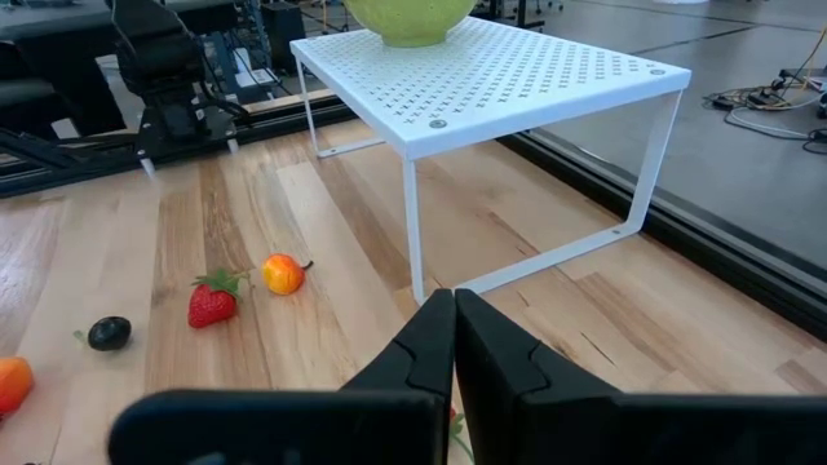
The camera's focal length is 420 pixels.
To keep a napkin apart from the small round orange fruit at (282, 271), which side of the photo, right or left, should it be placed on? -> right
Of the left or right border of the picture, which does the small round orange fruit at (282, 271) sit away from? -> right
